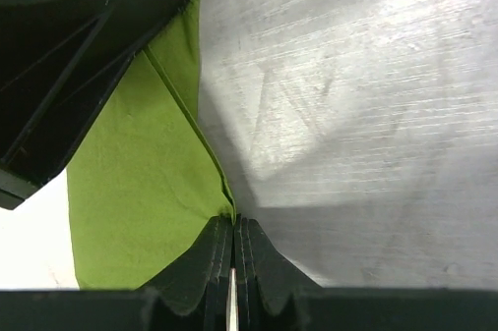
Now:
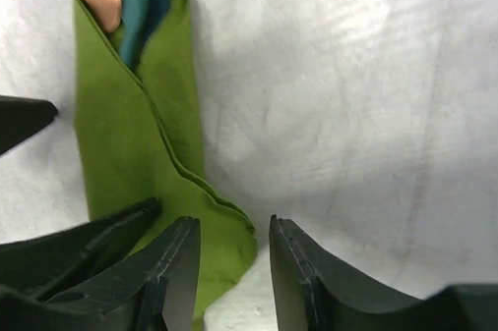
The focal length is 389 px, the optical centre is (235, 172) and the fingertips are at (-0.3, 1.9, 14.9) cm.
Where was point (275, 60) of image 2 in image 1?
[345, 14]
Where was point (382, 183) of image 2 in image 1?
[485, 191]
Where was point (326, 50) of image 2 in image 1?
[425, 2]
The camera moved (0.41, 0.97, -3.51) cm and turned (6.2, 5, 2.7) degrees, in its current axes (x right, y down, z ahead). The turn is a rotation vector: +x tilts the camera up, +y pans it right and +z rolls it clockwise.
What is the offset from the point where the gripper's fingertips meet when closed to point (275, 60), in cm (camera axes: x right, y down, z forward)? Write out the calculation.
In image 1: (345, 14)
Lens distortion: small
With the camera's turn undone = (345, 14) rotated by (-6.2, -5, -2.7) degrees = (300, 60)
Disparity in x = 300 - 275 = 25 px
Pixels from centre = 300 - 235 = 65 px
Depth = (focal length * move right - pixels from centre * move ahead) / disparity = (389 * 0.41 - 65 * (-3.51)) / 25 = (159.49 - (-228.15)) / 25 = 387.64 / 25 = 15.5 cm
Right of the camera = (x - centre x) * depth / focal length = (275 - 235) * 15.5 / 389 = 1.6 cm
Down from the camera = (y - centre y) * depth / focal length = (60 - 172) * 15.5 / 389 = -4.5 cm
From the fingertips = (right, down, depth) - fingertips = (1.6, -4.5, 15.5) - (-0.3, 1.9, 14.9) = (1.9, -6.4, 0.6) cm
Between the fingers? no
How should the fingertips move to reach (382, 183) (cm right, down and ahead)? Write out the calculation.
In image 1: (485, 191)
Lens distortion: small
With the camera's turn undone = (485, 191) rotated by (-6.2, -5, -2.7) degrees = (443, 221)
Disparity in x = 443 - 382 = 61 px
Pixels from centre = 443 - 235 = 208 px
Depth = (focal length * move right - pixels from centre * move ahead) / disparity = (389 * 0.41 - 208 * (-3.51)) / 61 = (159.49 - (-730.08)) / 61 = 889.57 / 61 = 14.6 cm
Right of the camera = (x - centre x) * depth / focal length = (382 - 235) * 14.6 / 389 = 5.5 cm
Down from the camera = (y - centre y) * depth / focal length = (183 - 172) * 14.6 / 389 = 0.4 cm
From the fingertips = (right, down, depth) - fingertips = (5.5, 0.4, 14.6) - (-0.3, 1.9, 14.9) = (5.8, -1.5, -0.3) cm
Between the fingers? no
